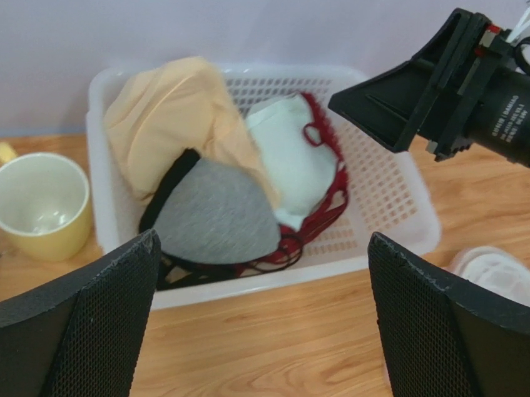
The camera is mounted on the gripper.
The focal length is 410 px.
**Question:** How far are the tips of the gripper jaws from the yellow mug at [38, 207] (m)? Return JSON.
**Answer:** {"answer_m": 0.353}

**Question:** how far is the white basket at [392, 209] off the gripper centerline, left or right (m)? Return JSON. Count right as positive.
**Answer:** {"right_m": 0.153}

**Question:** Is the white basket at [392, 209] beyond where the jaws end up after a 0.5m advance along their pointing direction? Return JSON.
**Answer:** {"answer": false}

